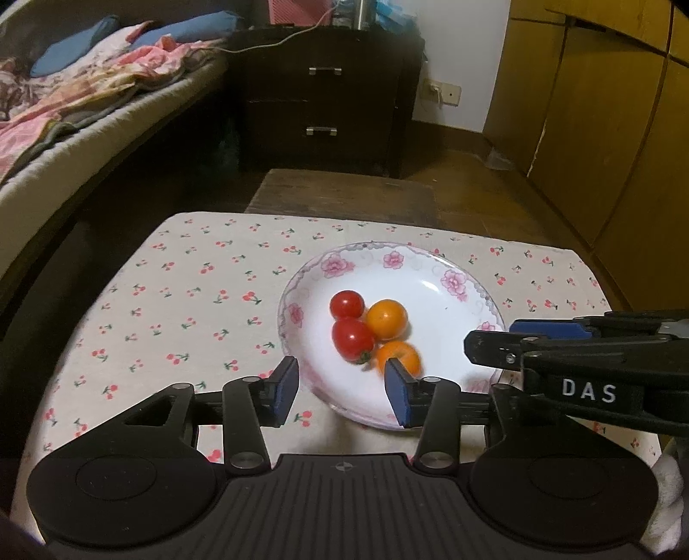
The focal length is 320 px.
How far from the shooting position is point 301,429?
214mm

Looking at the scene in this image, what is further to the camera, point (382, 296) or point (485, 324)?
point (382, 296)

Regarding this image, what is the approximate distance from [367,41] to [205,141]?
1.756 feet

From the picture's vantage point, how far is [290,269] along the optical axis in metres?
0.329

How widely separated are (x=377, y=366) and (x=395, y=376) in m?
0.126

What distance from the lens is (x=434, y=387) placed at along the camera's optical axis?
0.104 m

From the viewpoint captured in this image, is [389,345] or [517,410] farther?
[389,345]

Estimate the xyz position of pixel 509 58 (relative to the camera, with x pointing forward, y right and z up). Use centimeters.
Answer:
(92.3, 67.4, 94.4)

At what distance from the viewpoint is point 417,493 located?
5.1cm

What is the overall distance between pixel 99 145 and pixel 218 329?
302 mm

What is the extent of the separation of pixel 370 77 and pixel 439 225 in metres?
0.656

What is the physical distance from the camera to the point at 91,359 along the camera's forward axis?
0.221 metres

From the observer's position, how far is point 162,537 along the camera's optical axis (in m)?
0.035

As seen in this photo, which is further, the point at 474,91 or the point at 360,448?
the point at 474,91

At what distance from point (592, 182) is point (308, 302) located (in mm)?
880

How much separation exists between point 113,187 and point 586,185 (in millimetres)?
1081

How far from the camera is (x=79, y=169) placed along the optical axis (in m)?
0.267

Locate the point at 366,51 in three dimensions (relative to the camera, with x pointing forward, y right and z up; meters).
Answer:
(0.739, 0.065, 0.690)

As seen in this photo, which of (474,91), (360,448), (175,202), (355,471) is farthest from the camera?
(474,91)

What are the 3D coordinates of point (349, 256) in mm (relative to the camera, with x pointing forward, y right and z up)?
(308, 6, 33)

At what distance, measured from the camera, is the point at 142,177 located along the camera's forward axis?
1.404 ft

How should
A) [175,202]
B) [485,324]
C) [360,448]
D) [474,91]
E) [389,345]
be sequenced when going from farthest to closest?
[474,91] → [175,202] → [485,324] → [389,345] → [360,448]

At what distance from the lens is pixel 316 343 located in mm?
255
